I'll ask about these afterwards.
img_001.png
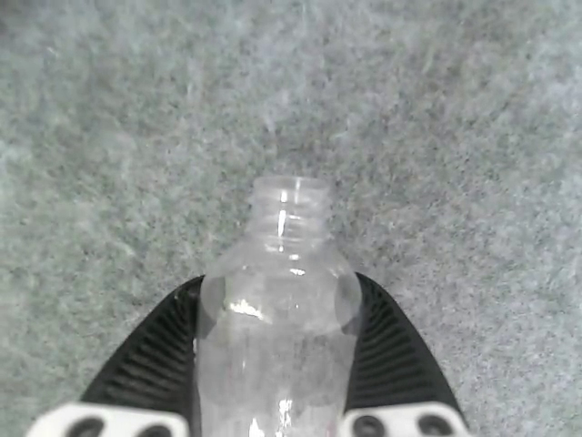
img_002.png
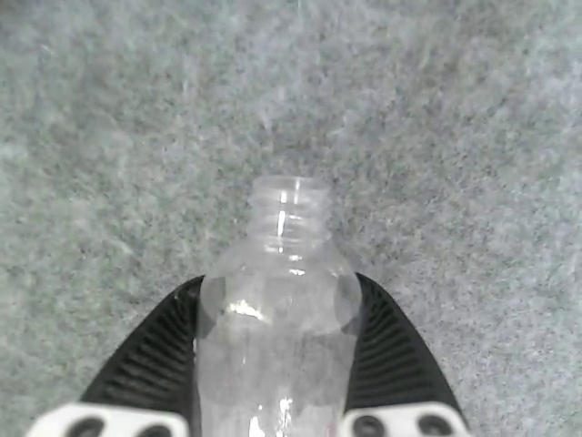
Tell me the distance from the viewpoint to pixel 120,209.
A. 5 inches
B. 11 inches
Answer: A
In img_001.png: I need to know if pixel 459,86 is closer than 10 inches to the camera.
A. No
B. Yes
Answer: B
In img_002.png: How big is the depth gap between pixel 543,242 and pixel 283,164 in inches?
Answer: 1 inch
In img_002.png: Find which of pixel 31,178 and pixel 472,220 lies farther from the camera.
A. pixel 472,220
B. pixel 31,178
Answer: A
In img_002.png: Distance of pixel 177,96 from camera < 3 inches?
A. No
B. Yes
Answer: A
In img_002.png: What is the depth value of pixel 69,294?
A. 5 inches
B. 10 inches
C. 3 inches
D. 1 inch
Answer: A
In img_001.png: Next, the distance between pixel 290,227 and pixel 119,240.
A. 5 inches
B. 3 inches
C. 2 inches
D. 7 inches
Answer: C
